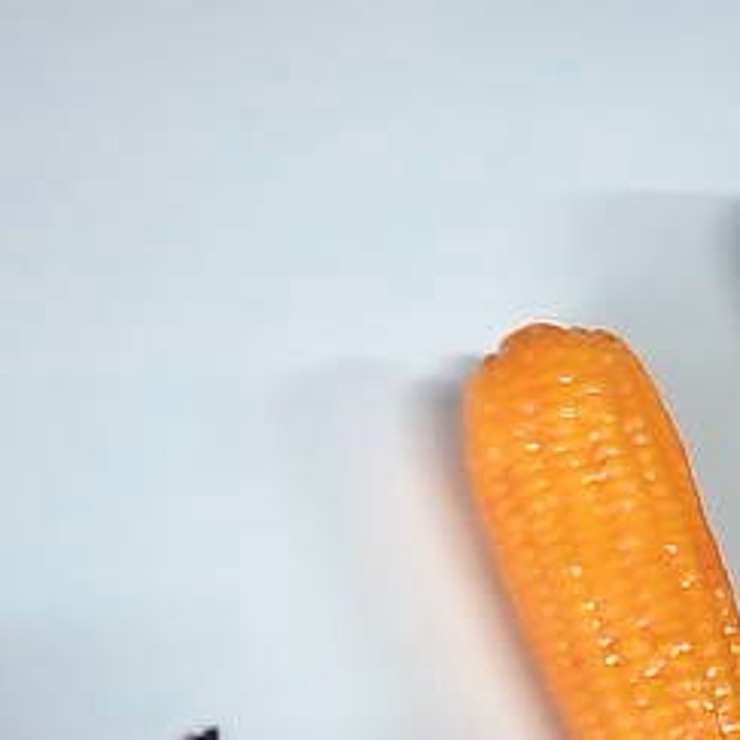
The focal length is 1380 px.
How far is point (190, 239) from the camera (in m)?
0.36
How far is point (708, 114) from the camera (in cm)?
46.7
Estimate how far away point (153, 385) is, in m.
0.33
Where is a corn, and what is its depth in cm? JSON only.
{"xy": [589, 503], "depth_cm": 30.8}
